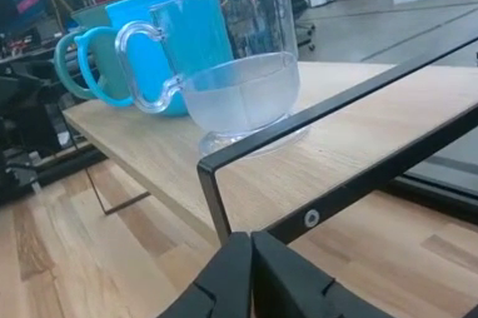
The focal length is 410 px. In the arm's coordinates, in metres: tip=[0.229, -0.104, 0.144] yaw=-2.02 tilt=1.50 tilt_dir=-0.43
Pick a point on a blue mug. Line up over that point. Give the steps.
Blue mug: pixel (128, 10)
Spot straight below the gripper: below the image
Gap right in the image ≈ -0.060 m
Gap up in the image ≈ 0.237 m
Image right, in the arm's axes = (cos(yaw), sin(yaw)) = (cos(-2.02), sin(-2.02)) = (-0.434, -0.901)
Image up, in the arm's axes = (-sin(yaw), cos(yaw)) = (0.901, -0.434)
Move = gap right × image right + gap up × image up = -0.060 × (-0.434, -0.901) + 0.237 × (0.901, -0.434) = (0.240, -0.049) m
Goal = tip + move = (0.229, -0.104) + (0.240, -0.049) = (0.469, -0.153) m
Distance to move = √(0.240² + (-0.049)²) = 0.245 m
Lined up before the move (within 0.02 m)? 0.245 ≥ 0.02, so no
